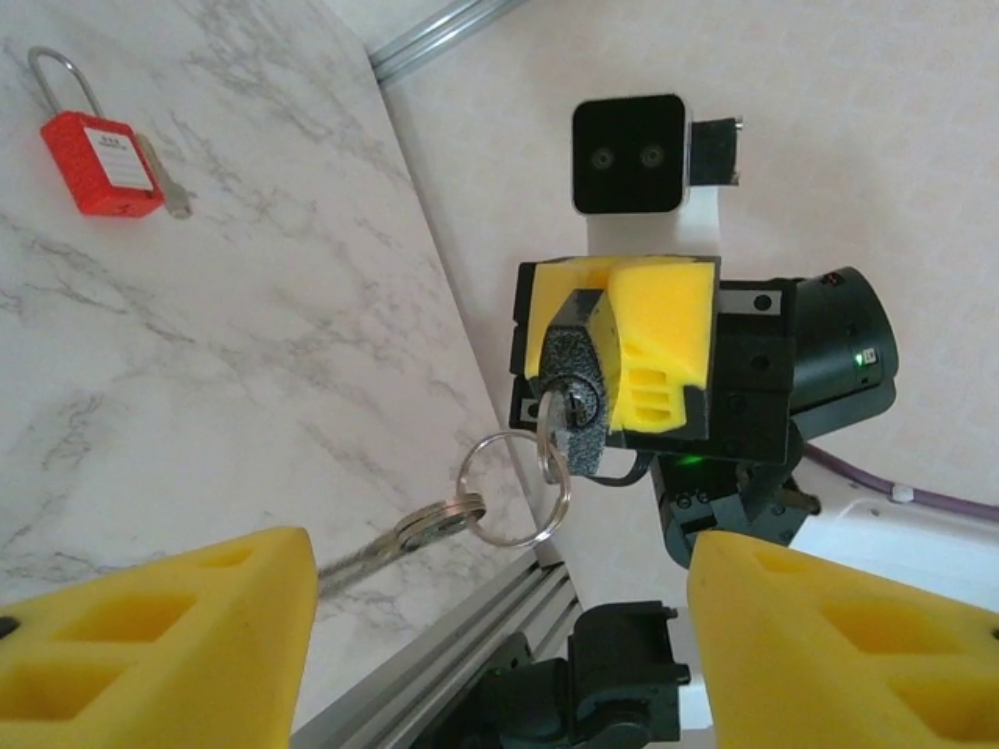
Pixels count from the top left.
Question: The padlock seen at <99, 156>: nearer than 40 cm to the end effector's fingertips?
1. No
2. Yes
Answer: 2

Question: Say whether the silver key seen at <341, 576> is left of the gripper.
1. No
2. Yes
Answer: 2

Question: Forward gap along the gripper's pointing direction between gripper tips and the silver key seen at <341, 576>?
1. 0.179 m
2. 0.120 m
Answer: 1

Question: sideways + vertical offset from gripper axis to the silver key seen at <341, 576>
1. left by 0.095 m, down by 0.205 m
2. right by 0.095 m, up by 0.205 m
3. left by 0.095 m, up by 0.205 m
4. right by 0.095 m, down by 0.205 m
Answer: 1

